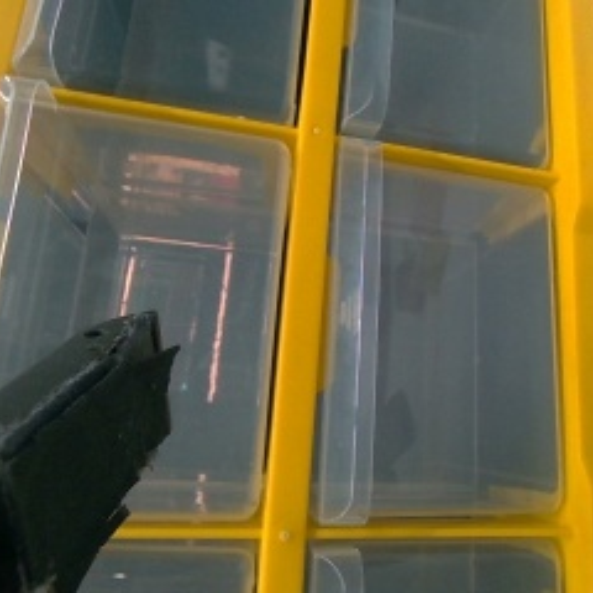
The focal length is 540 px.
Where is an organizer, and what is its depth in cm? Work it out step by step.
Pixel: (438, 433)
Endpoints: (436, 171), (436, 515)
Size in the image = 515 - 171 = 344 px
Actual size ≈ 11.3 cm
Depth = focal length · actual size / size in the image = 540 · 11.3 / 344 = 17.7 cm
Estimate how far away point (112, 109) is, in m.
0.159
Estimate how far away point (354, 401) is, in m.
0.150
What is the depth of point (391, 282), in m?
0.175
